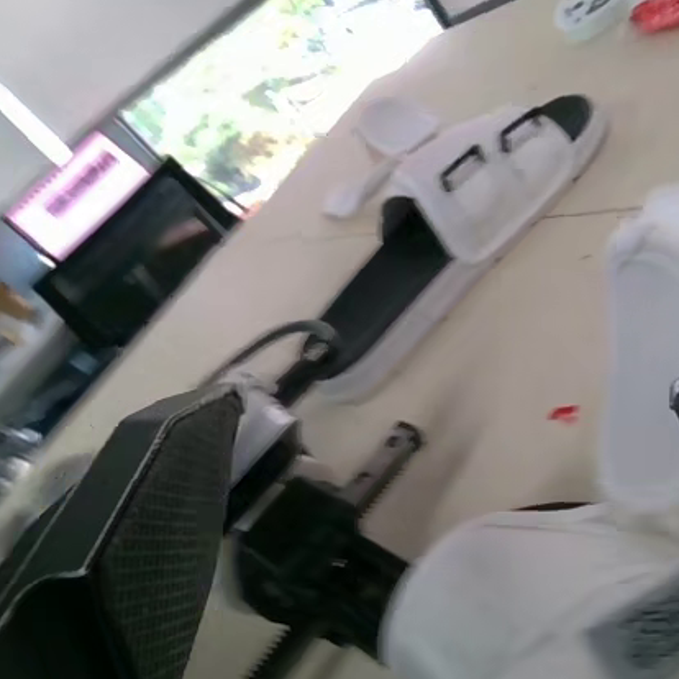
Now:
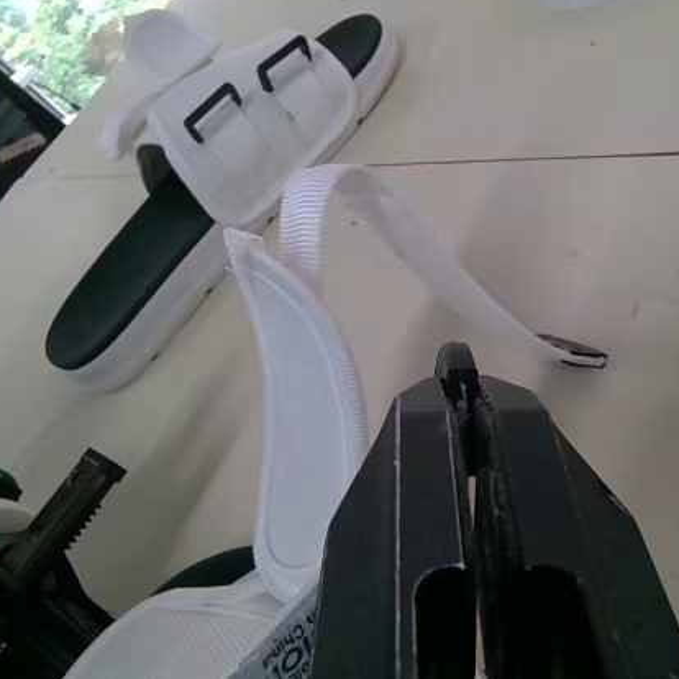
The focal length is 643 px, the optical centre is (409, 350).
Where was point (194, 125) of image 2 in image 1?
[446, 177]
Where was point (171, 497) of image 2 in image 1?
[435, 480]
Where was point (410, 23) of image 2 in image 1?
[612, 101]
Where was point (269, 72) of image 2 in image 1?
[507, 137]
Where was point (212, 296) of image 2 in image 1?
[446, 323]
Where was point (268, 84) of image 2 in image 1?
[505, 146]
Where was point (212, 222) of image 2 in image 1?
[450, 259]
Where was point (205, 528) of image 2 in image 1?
[478, 502]
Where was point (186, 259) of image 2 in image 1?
[426, 291]
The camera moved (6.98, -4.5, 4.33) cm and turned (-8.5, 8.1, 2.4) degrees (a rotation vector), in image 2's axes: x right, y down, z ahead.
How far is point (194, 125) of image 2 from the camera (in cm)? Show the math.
Same point in image 1: (446, 177)
Lens distortion: small
Without the rotation = (446, 177) rotated by (8.5, -8.1, -2.4) degrees = (345, 69)
Disparity in x = 345 - 194 = 151 px
Pixels from centre = 345 - 409 = -64 px
Depth = (focal length · move right - pixels from centre · move ahead) / disparity = (643 · 6.98 - (-64) · 4.33) / 151 = (4488.14 - (-277.12)) / 151 = 4765.26 / 151 = 31.6 cm
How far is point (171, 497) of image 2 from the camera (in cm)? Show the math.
Same point in image 1: (435, 480)
Lens distortion: small
Without the rotation = (435, 480) rotated by (8.5, -8.1, -2.4) degrees = (347, 384)
Disparity in x = 347 - 171 = 176 px
Pixels from centre = 347 - 409 = -62 px
Depth = (focal length · move right - pixels from centre · move ahead) / disparity = (643 · 6.98 - (-62) · 4.33) / 176 = (4488.14 - (-268.46)) / 176 = 4756.6 / 176 = 27.0 cm
